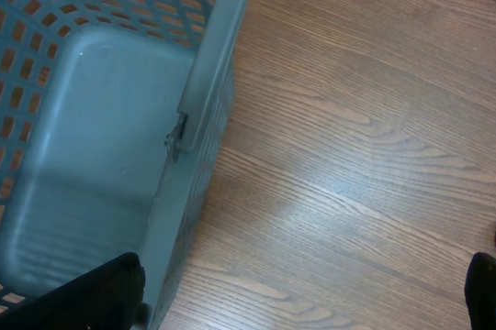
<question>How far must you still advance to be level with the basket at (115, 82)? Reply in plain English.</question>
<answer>13.5 inches ahead.</answer>
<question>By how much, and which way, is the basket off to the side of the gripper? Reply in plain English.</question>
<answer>Approximately 9.5 inches to the left.</answer>
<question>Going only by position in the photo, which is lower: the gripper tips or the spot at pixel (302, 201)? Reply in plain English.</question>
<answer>In the photo, the gripper tips appear lower than the spot at pixel (302, 201).</answer>
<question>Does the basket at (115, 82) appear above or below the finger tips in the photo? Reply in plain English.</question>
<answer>The basket at (115, 82) appears above the finger tips in the photo.</answer>
